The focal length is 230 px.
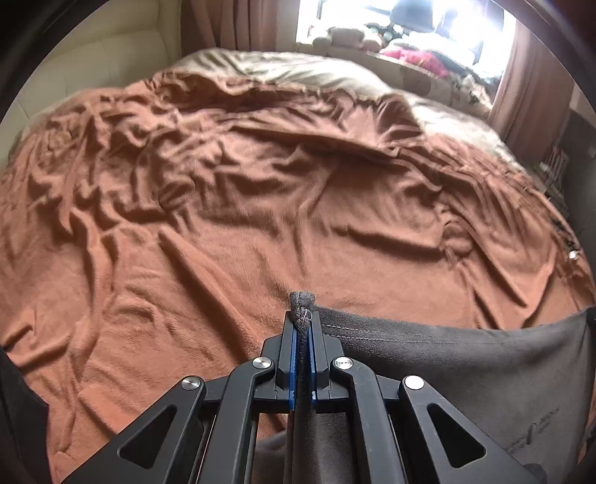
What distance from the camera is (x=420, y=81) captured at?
823mm

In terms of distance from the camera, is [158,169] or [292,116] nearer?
[158,169]

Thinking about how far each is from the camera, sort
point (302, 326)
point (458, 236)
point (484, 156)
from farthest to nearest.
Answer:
point (484, 156), point (458, 236), point (302, 326)

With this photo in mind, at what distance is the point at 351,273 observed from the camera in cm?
22.4

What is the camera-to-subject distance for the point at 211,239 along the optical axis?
23.2 centimetres

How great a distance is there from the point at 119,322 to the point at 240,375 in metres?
0.175

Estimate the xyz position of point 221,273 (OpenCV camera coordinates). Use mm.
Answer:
(-72, 15, 203)

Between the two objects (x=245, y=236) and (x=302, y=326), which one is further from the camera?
(x=245, y=236)

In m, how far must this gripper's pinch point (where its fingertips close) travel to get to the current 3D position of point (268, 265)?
0.096

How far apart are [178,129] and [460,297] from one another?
1.521ft

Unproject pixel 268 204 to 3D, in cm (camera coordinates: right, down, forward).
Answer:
(-3.6, -6.1, 25.9)

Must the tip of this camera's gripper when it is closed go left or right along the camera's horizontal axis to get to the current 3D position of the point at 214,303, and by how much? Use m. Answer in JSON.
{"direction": "left", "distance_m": 0.071}

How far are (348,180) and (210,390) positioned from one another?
0.934ft

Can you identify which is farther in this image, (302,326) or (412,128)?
(412,128)

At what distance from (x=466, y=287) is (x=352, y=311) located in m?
0.158

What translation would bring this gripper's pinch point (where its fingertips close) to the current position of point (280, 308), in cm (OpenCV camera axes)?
(-1.6, 0.8, 6.0)

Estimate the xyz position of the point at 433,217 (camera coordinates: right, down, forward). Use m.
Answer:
(0.185, -0.055, 0.274)

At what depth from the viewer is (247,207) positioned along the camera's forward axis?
0.254m

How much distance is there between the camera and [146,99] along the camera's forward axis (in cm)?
31.6

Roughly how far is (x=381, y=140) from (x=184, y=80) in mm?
507

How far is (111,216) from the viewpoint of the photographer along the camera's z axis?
0.226 meters

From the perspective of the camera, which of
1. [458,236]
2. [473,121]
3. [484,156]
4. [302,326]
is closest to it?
[302,326]

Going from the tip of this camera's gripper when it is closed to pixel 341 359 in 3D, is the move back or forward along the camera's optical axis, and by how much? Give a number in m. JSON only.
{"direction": "back", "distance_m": 0.051}

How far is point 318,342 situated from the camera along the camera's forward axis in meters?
0.093

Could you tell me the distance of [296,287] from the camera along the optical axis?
0.206m

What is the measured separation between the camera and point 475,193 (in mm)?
296
